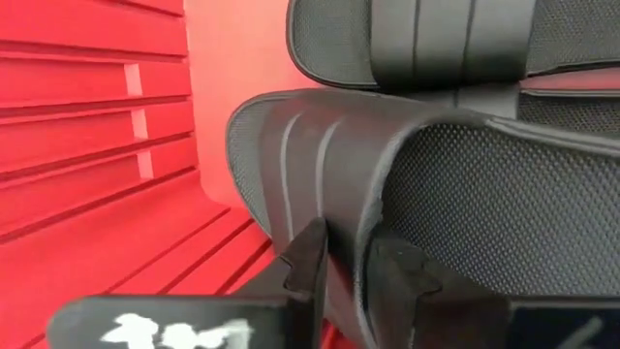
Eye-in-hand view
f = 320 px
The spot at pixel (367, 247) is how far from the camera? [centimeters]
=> It's 9.1 centimeters away.
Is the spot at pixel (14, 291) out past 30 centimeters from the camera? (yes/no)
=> No.
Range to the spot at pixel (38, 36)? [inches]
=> 6.5 inches from the camera.
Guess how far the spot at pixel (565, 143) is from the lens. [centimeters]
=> I'd estimate 9.7 centimeters.
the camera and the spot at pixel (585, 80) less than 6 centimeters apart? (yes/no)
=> No.
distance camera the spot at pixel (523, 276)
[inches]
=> The camera is 4.4 inches from the spot at pixel (523, 276).
